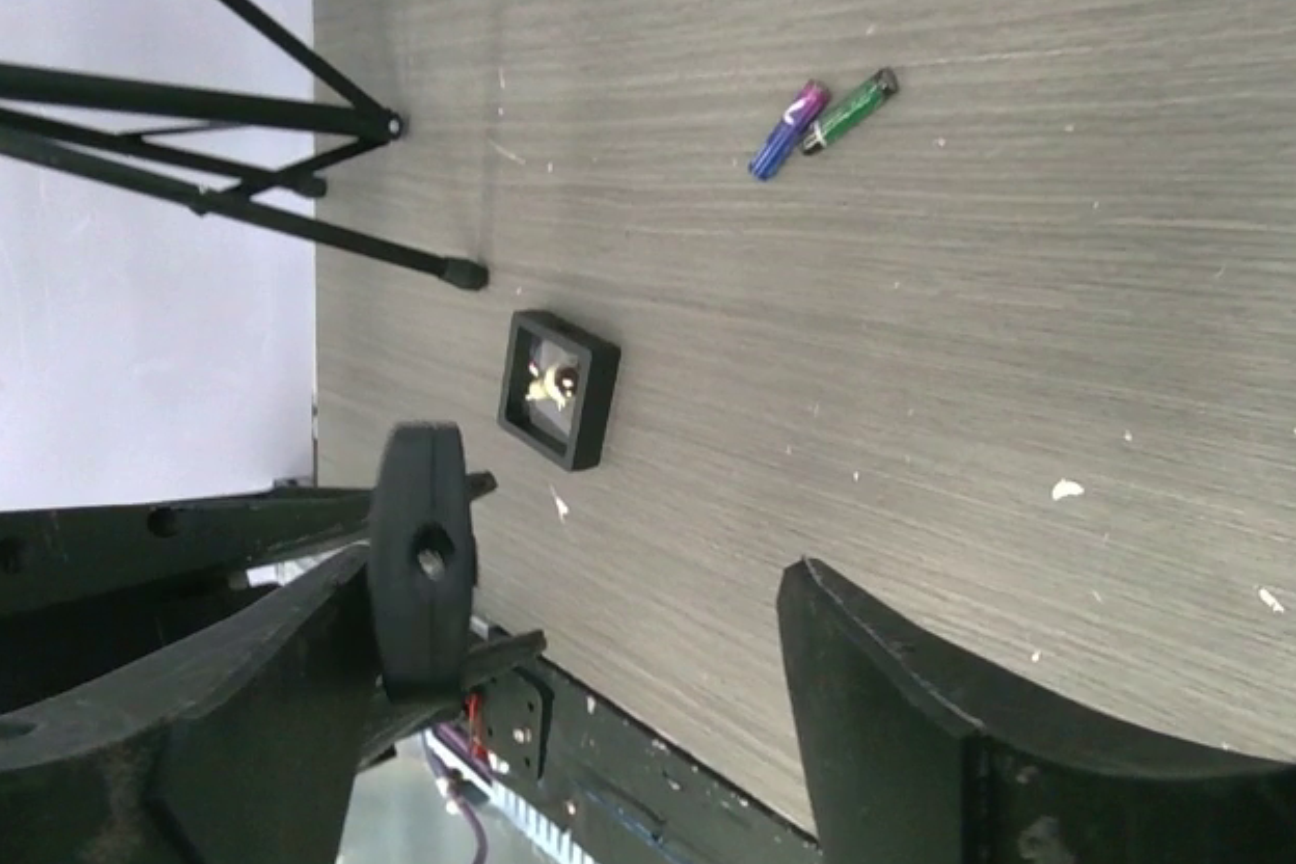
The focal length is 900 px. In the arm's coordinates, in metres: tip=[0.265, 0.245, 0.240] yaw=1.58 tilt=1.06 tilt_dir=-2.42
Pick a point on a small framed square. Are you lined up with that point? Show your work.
Small framed square: pixel (559, 376)
Spot straight below the gripper: (1112, 438)
Offset right in the image: about -0.265 m
Offset up in the image: about 0.006 m
Image right, in the arm's axes = (cos(yaw), sin(yaw)) = (cos(1.58), sin(1.58)) = (-0.009, 1.000)
Image up, in the arm's axes = (-sin(yaw), cos(yaw)) = (-1.000, -0.009)
Move = offset right * image right + offset up * image up = -0.265 * (-0.009, 1.000) + 0.006 * (-1.000, -0.009) = (-0.004, -0.265) m
New position = tip + move = (0.265, 0.245) + (-0.004, -0.265) = (0.261, -0.020) m
Length of the move = sqrt((-0.004)^2 + (-0.265)^2) = 0.265 m
Lined up (within 0.02 m)? 0.265 >= 0.02, so no
